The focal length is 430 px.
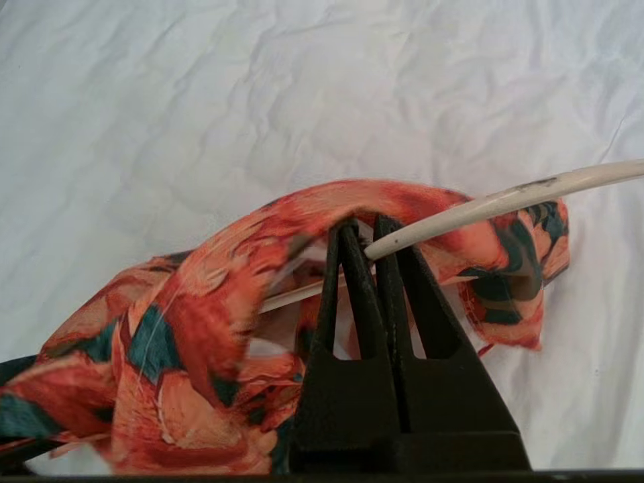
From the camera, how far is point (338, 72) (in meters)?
0.53

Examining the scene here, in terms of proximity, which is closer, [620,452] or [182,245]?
[620,452]

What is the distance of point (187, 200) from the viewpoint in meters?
0.53

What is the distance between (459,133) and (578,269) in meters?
0.19

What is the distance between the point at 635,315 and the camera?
1.277ft

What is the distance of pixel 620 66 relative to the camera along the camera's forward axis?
44.7 centimetres

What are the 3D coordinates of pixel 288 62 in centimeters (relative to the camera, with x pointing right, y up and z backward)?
(-4.0, 22.4, -54.1)

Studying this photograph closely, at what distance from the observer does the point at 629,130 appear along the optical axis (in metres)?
0.43

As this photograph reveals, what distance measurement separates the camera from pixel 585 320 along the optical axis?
398mm

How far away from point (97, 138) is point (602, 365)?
2.071 ft

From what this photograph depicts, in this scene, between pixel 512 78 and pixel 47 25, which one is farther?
pixel 47 25

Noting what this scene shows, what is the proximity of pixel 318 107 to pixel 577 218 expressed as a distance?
1.017ft

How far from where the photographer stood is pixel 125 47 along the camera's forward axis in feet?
1.94

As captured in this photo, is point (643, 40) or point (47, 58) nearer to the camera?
point (643, 40)

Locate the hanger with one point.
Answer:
[510, 196]

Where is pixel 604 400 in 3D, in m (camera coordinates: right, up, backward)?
(0.260, -0.146, -0.383)

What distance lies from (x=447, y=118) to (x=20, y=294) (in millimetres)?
557

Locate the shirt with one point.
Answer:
(194,316)

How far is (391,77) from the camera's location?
512 mm
